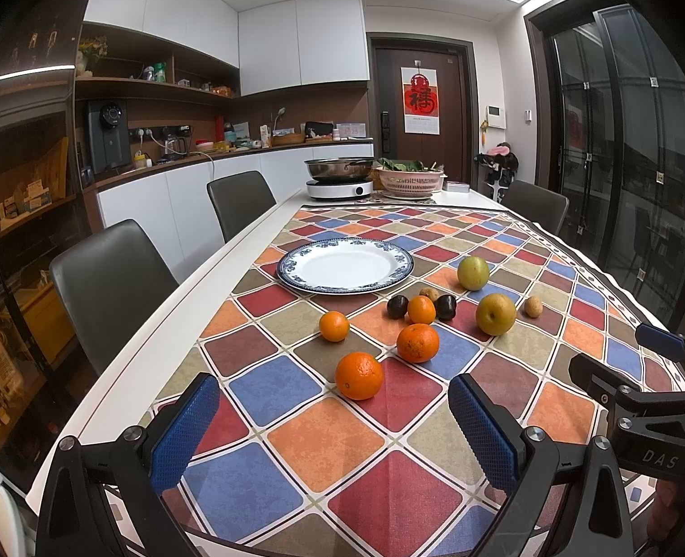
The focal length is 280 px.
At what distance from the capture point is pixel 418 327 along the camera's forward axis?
0.834 feet

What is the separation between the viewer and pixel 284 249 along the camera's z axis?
55.1cm

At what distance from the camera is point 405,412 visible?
8.04 inches

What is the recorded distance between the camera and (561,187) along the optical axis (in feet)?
4.968

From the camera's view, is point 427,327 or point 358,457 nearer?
point 358,457

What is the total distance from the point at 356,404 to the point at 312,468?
0.225ft

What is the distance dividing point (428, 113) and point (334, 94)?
875mm

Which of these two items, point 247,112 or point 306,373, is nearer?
point 306,373

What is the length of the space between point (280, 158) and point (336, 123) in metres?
0.581

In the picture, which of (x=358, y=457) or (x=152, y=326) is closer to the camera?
(x=358, y=457)

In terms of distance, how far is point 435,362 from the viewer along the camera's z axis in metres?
0.254

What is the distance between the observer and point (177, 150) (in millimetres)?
1384

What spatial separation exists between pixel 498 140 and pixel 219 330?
2.685 m

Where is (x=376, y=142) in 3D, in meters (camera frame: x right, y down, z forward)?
(0.304, -1.183, 2.198)

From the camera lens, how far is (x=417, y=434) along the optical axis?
0.184m

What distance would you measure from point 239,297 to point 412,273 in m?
0.268

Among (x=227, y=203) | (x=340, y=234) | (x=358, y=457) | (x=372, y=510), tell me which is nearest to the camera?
(x=372, y=510)

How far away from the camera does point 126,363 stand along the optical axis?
256 millimetres

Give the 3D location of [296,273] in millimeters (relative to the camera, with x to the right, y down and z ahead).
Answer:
(-72, -9, 430)

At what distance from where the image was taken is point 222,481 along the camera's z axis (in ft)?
0.482

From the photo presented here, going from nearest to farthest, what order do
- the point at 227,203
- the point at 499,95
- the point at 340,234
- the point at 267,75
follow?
the point at 340,234 → the point at 227,203 → the point at 267,75 → the point at 499,95

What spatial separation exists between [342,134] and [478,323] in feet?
7.350

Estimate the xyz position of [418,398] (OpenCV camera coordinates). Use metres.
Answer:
(0.066, 0.103, 0.217)
